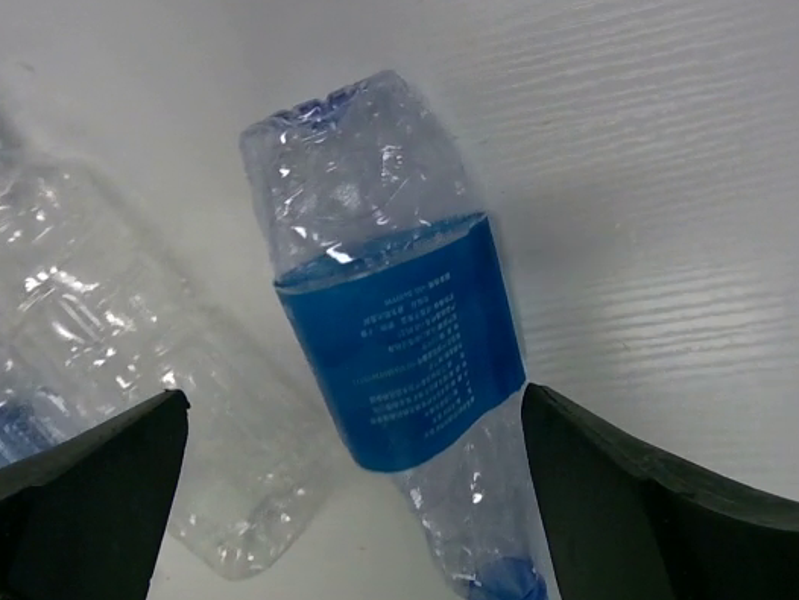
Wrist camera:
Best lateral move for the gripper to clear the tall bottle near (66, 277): right.
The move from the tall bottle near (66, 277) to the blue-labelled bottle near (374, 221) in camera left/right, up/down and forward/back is 133 millimetres right, 11 millimetres up and 79 millimetres back.
